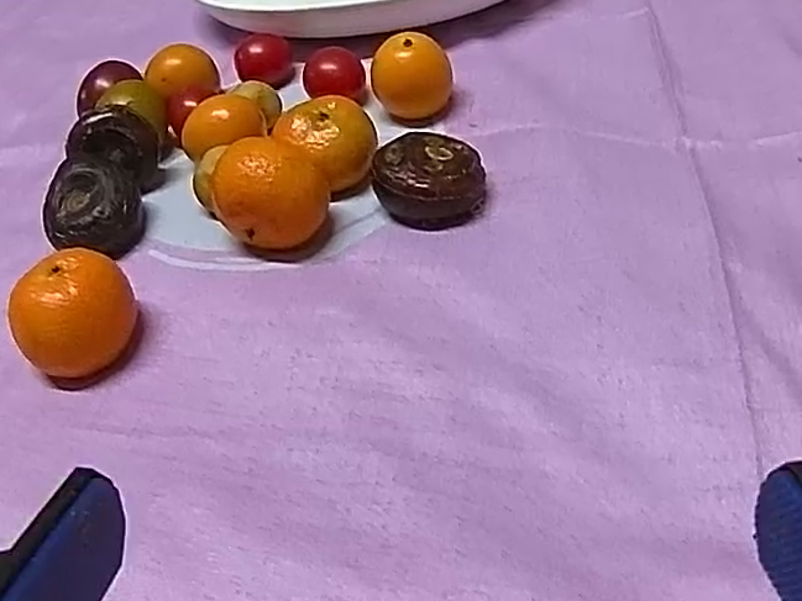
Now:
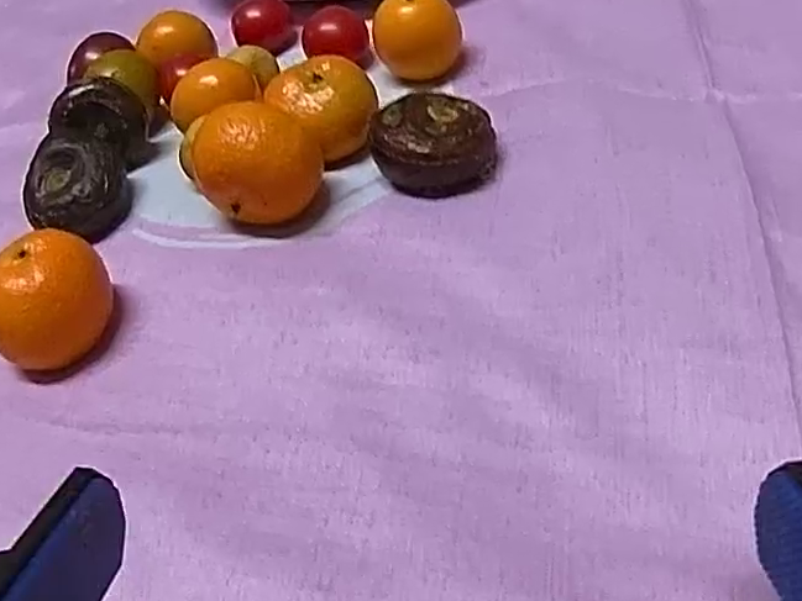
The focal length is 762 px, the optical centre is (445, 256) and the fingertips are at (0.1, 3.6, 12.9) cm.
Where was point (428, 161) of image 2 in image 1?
[426, 196]
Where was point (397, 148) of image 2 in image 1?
[397, 184]
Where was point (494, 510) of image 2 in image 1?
[496, 501]
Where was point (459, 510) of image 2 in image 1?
[465, 501]
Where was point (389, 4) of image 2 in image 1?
[388, 48]
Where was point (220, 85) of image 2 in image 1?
[231, 118]
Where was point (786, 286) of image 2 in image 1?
[744, 314]
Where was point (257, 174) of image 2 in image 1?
[273, 205]
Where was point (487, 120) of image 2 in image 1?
[478, 159]
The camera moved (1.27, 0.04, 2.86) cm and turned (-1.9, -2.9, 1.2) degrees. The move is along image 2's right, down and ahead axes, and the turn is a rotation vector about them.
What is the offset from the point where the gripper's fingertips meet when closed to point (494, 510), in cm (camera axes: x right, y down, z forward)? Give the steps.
In image 1: (496, 501)
Lens distortion: small
With the camera's turn undone = (496, 501) rotated by (1.9, 2.9, -1.2) degrees = (539, 473)
Parallax in x = 539 − 494 = 45 px
Pixels from centre = 539 − 445 = 94 px
Depth = (focal length × move right − pixels from centre × move ahead) ÷ parallax = (762 × 1.27 − 94 × 2.86) ÷ 45 = (967.74 − 268.84) ÷ 45 = 698.9 ÷ 45 = 15.5 cm
Right of the camera ≈ 1.1 cm
Down from the camera ≈ 5.4 cm
From the fingertips = (right, down, depth) − fingertips = (1.1, 5.4, 15.5) − (0.1, 3.6, 12.9) = (1.0, 1.8, 2.6) cm
Between the fingers? no
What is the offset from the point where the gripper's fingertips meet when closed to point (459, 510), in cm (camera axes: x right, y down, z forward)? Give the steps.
In image 1: (465, 501)
Lens distortion: small
With the camera's turn undone = (465, 501) rotated by (1.9, 2.9, -1.2) degrees = (508, 473)
Parallax in x = 508 − 459 = 49 px
Pixels from centre = 508 − 445 = 63 px
Depth = (focal length × move right − pixels from centre × move ahead) ÷ parallax = (762 × 1.27 − 63 × 2.86) ÷ 49 = (967.74 − 180.18) ÷ 49 = 787.56 ÷ 49 = 16.1 cm
Right of the camera ≈ 0.3 cm
Down from the camera ≈ 5.6 cm
From the fingertips = (right, down, depth) − fingertips = (0.3, 5.6, 16.1) − (0.1, 3.6, 12.9) = (0.2, 2.0, 3.2) cm
Between the fingers? no
